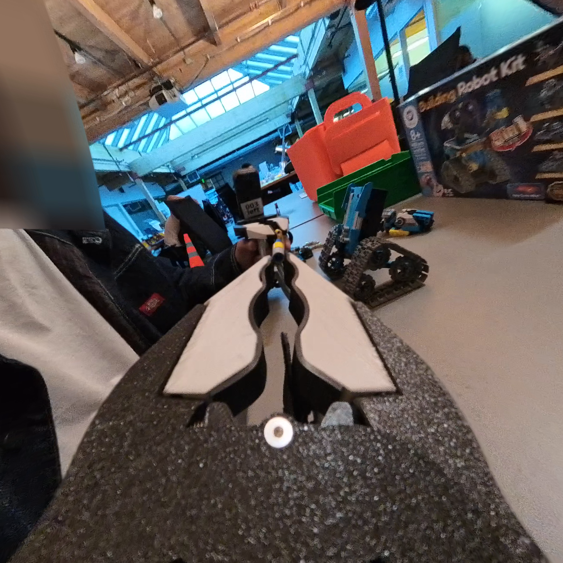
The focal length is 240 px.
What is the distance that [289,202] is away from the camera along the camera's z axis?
5.134ft

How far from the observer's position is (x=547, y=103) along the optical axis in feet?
1.01

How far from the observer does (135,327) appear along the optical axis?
0.35 m

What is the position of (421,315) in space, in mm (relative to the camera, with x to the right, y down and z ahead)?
(164, 40, 277)

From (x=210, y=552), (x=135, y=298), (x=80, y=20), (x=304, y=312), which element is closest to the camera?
(x=210, y=552)

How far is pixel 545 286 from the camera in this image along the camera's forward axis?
243 mm

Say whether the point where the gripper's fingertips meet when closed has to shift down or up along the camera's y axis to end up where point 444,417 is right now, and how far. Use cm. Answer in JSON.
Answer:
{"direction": "down", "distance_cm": 4.9}

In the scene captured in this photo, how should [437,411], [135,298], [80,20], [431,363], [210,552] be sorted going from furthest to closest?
[80,20]
[135,298]
[431,363]
[437,411]
[210,552]

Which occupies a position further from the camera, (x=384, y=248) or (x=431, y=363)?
(x=384, y=248)

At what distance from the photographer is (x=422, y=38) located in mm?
4905

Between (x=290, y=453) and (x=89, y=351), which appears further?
(x=89, y=351)

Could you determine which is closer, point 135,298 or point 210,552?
point 210,552

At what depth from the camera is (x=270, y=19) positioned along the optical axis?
4.08 meters

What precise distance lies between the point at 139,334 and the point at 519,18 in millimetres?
5679

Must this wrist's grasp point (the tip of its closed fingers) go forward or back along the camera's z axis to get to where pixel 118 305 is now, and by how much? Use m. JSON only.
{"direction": "forward", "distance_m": 0.189}

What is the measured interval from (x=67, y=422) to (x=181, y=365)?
0.33 meters

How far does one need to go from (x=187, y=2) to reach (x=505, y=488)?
18.224ft

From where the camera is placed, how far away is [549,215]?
1.118 ft

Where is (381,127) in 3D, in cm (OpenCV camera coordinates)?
(33.6, -51.7, 79.1)

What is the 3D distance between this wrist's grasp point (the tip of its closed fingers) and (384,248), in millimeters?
212

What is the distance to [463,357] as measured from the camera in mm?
214

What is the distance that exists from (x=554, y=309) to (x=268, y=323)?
330mm

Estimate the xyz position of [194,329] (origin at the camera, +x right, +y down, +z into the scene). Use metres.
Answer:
(-0.031, 0.017, 0.083)

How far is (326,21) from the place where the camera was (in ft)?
15.82

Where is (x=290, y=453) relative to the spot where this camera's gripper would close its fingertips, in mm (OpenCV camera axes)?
(3, 51, -104)

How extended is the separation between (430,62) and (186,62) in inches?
197.11

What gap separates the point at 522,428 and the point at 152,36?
583.4cm
